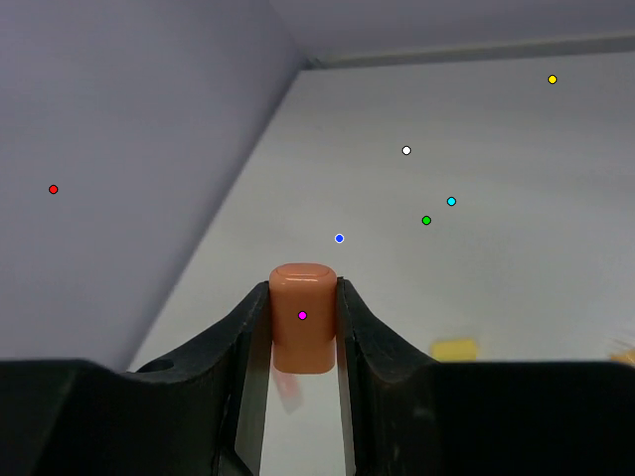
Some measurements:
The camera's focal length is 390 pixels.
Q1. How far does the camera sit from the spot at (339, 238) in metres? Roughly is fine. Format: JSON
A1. {"answer_m": 0.53}

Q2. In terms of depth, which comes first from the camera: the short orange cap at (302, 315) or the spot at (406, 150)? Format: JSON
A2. {"answer": "short orange cap at (302, 315)"}

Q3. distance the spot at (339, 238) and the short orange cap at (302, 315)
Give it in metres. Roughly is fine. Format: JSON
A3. {"answer_m": 0.40}

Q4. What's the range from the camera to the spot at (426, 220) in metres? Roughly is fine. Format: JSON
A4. {"answer_m": 0.47}

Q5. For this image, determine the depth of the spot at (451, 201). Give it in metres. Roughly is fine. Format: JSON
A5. {"answer_m": 0.47}

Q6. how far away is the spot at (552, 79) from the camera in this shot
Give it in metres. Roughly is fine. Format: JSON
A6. {"answer_m": 0.47}

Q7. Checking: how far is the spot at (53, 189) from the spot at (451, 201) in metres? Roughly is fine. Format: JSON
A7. {"answer_m": 0.53}

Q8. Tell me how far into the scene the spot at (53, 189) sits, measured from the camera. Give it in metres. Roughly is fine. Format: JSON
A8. {"answer_m": 0.53}

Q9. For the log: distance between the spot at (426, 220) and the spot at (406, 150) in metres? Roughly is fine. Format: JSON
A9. {"answer_m": 0.12}

